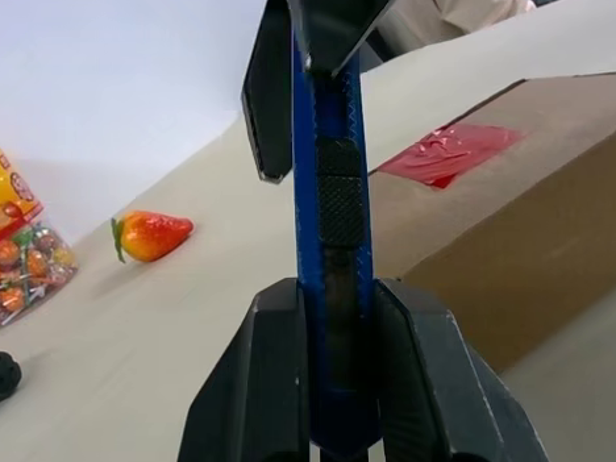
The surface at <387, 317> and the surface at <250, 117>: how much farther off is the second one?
8.4 cm

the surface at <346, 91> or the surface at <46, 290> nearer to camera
The surface at <346, 91>

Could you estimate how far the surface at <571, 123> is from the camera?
19.3 cm

